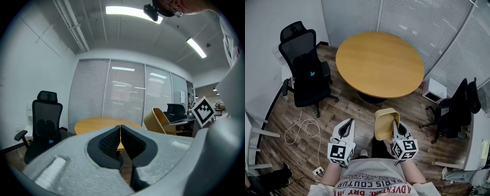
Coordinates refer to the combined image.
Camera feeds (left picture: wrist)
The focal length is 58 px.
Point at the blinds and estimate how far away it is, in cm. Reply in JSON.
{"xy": [123, 95], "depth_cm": 152.1}
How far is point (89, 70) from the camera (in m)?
1.509
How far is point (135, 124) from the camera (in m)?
0.983
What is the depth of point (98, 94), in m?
1.469
